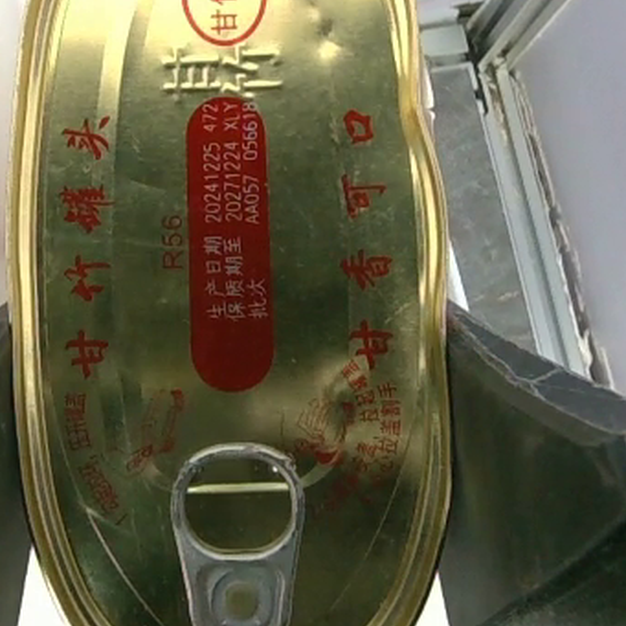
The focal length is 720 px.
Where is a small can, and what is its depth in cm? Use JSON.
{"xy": [230, 239], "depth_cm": 11.3}
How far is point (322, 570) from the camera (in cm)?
10.9
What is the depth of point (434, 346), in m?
0.113
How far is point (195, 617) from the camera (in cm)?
10.7
